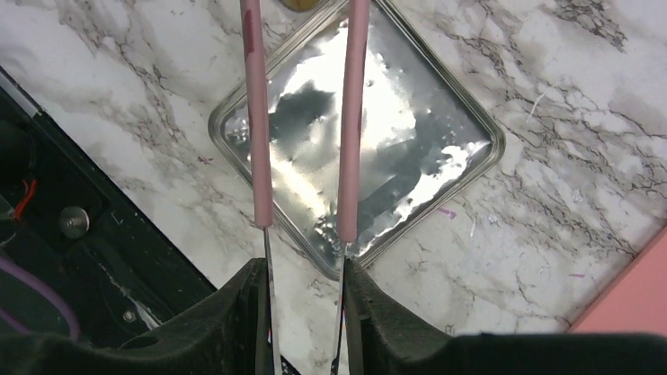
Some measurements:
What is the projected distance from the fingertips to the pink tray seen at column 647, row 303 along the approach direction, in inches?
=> Approximately 2.5 inches.
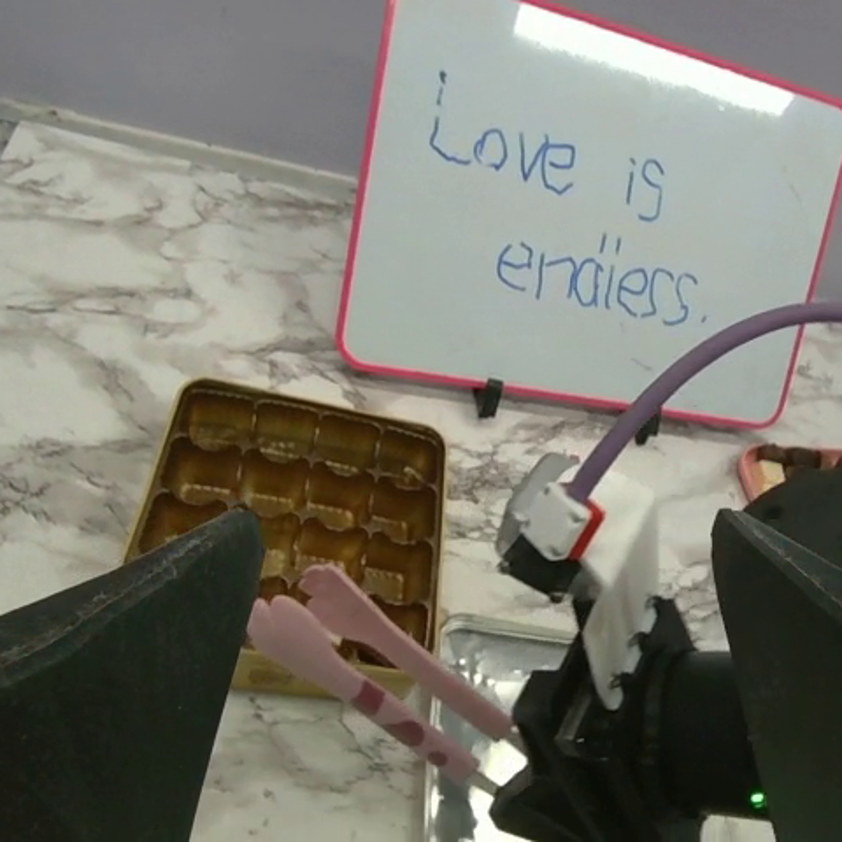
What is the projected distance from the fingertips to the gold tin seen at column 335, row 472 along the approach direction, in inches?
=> Approximately 8.7 inches.
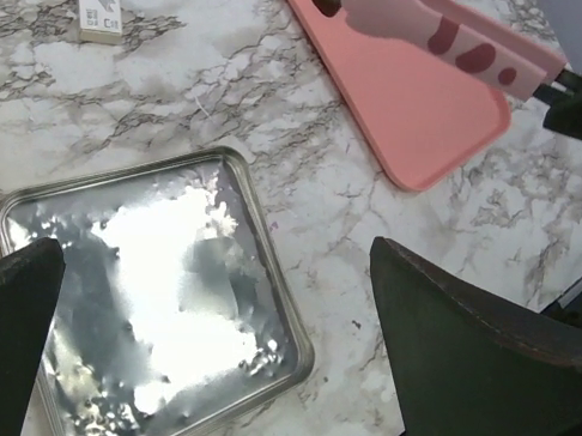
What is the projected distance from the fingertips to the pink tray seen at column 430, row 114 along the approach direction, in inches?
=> Approximately 12.5 inches.
